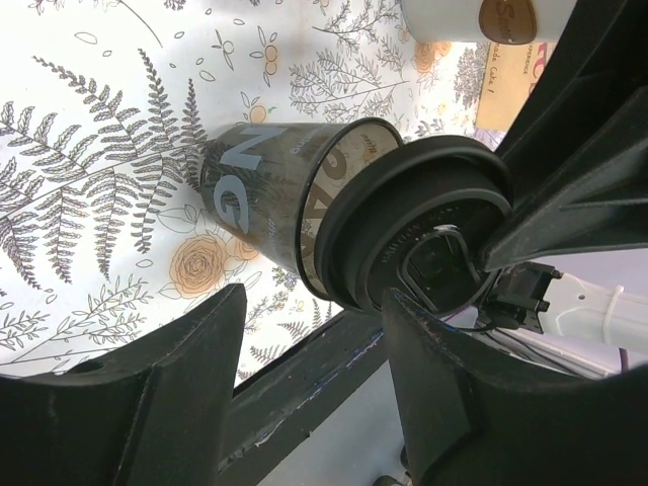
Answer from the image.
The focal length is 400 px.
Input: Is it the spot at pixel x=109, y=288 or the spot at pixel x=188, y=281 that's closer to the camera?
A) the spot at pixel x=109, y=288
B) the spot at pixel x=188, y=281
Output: A)
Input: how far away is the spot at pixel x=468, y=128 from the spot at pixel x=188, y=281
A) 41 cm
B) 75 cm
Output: A)
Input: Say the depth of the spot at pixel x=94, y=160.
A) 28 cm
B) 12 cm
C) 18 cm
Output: C)
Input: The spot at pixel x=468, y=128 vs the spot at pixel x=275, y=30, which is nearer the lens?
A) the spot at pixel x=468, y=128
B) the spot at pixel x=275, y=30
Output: B)
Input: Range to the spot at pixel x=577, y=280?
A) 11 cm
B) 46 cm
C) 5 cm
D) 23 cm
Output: B)
